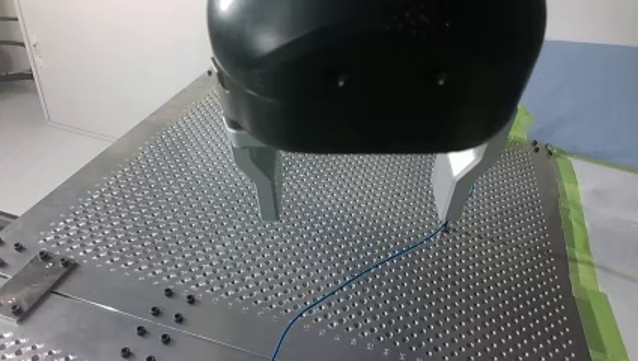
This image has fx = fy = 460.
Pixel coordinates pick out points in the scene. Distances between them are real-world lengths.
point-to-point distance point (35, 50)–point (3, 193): 57.2 centimeters.
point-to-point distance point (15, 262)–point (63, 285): 7.6 centimeters.
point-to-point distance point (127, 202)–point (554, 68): 117.7 centimeters.
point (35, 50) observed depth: 178.6 centimeters.
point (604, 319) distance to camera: 63.7 centimeters.
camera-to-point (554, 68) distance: 129.2 centimeters.
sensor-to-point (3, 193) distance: 167.0 centimeters.
